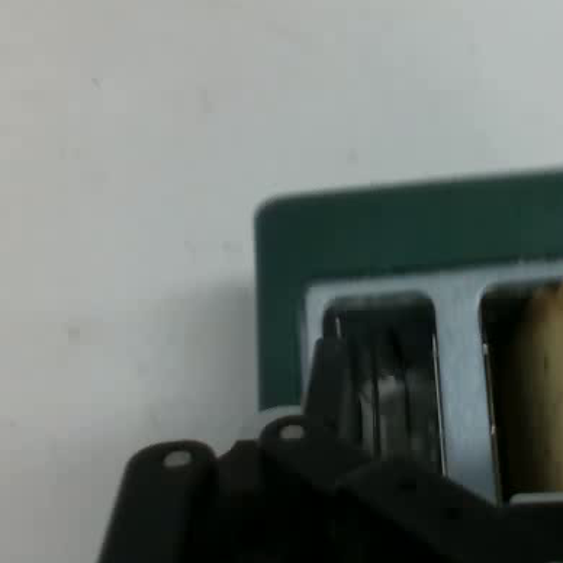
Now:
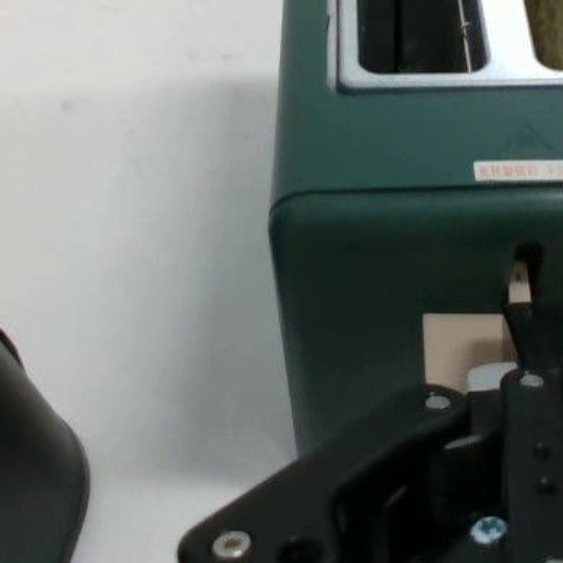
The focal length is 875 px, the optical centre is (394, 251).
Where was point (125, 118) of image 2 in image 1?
[141, 347]
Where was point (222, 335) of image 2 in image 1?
out of view
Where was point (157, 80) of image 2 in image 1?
[167, 289]
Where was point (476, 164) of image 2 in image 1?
out of view
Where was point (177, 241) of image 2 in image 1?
hidden
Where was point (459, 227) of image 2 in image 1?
out of view
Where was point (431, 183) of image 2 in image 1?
out of view
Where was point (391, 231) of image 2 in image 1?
out of view
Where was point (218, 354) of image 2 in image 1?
out of view
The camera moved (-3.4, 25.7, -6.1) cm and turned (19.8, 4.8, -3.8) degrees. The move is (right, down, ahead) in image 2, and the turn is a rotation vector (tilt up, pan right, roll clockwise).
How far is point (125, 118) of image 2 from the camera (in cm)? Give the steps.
In image 1: (141, 347)
Lens distortion: small
Without the rotation = (141, 347) rotated by (-19.8, -4.8, 3.8) degrees = (10, 664)
Disparity in y = 664 − 118 = 546 px
Pixels from centre = 664 − 251 = 413 px
Depth = (focal length × move down − pixels from centre × move ahead) / disparity = (875 × 25.7 − 413 × (-6.1)) / 546 = (22487.5 − (-2519.3)) / 546 = 25006.8 / 546 = 45.8 cm
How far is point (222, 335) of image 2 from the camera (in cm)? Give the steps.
In image 1: out of view, so can't triangulate
Depth ≈ 37.5 cm
